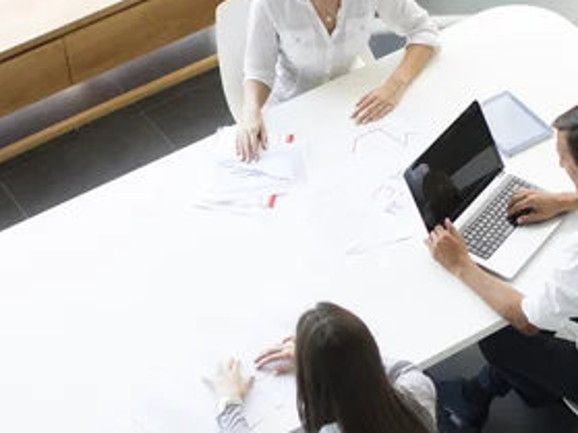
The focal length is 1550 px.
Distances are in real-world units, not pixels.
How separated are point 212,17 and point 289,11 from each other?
1.28 metres

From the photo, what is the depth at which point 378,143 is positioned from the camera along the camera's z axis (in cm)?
424

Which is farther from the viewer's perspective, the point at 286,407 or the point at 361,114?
the point at 361,114

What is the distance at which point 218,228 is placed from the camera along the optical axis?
402 centimetres

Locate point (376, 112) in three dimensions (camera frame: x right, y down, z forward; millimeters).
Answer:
(241, -286, 4304)

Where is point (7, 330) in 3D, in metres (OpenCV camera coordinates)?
(-0.69, 0.28, 3.79)

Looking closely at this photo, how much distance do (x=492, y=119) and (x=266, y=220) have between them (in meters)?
0.72

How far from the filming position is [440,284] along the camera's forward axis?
12.6ft

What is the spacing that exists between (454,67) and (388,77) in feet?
0.65

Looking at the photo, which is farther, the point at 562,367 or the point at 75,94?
the point at 75,94

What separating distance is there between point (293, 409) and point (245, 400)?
11 centimetres

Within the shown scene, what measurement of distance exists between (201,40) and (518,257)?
2369mm

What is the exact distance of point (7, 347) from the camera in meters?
3.74

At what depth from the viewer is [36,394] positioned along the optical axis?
3.63m

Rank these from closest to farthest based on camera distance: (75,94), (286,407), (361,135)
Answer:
1. (286,407)
2. (361,135)
3. (75,94)

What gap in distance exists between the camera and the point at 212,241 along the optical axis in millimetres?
3982

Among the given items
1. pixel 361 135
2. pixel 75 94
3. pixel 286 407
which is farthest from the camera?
pixel 75 94

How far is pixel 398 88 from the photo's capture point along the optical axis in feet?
14.3

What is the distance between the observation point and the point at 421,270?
3.87 metres

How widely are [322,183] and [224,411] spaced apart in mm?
851

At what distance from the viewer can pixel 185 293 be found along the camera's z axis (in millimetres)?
3856

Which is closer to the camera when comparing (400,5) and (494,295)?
(494,295)

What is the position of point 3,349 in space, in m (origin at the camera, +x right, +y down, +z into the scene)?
(-0.69, 0.32, 3.74)
